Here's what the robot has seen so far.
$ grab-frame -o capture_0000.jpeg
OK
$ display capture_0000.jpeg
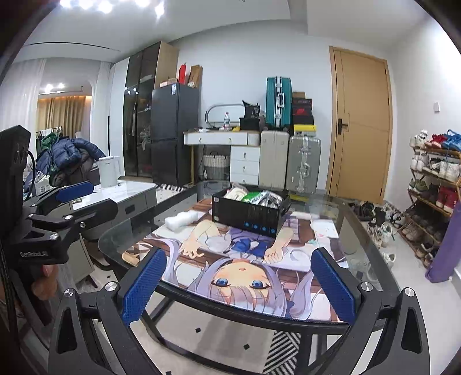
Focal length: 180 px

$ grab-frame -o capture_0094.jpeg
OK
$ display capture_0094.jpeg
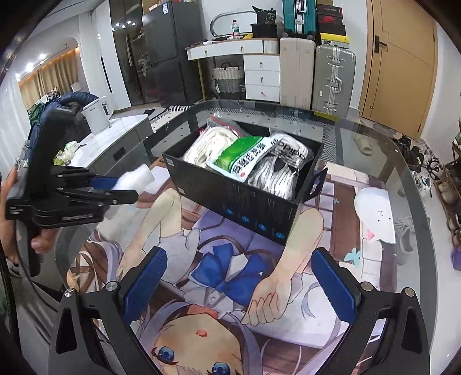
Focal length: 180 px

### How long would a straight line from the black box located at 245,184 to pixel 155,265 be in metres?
Around 0.10 meters

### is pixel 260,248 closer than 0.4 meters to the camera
Yes

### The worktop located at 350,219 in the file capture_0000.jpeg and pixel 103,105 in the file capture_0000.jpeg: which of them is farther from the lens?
Pixel 103,105 in the file capture_0000.jpeg

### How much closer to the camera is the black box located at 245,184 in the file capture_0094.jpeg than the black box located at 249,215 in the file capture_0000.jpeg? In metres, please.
0.25 meters

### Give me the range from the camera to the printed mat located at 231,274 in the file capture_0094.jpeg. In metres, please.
Around 0.17 meters

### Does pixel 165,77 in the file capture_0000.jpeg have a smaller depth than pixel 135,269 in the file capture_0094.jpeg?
No

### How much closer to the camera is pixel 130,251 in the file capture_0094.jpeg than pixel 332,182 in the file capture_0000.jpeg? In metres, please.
1.93 meters

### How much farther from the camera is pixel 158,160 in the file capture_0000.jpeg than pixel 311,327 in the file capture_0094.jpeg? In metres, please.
2.15 meters

